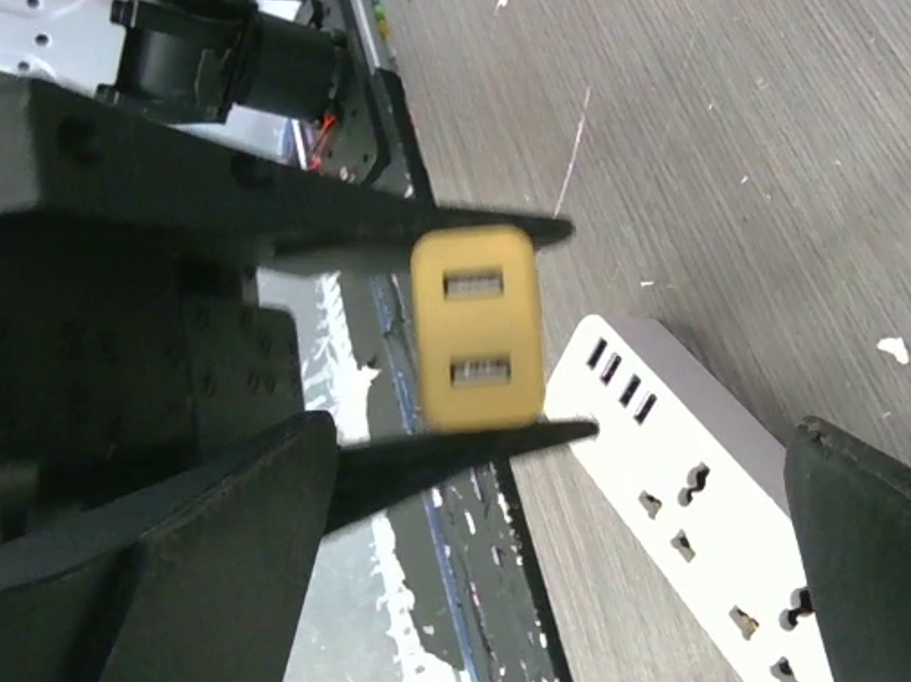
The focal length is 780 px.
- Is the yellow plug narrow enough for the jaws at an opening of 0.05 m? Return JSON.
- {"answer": true}
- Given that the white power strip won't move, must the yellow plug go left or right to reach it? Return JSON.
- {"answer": "right"}
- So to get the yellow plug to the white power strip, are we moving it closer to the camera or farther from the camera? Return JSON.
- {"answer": "farther"}
